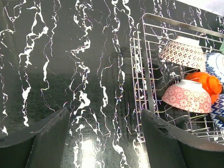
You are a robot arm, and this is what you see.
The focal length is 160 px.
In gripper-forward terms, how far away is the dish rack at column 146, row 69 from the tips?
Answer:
Around 17.0 centimeters forward.
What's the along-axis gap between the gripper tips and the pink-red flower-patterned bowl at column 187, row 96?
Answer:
14.6 centimeters more.
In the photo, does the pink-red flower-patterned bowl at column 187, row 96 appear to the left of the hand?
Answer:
No.
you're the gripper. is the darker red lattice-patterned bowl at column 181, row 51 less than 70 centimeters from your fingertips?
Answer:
Yes.
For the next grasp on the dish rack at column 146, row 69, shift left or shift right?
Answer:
Right, that's it.
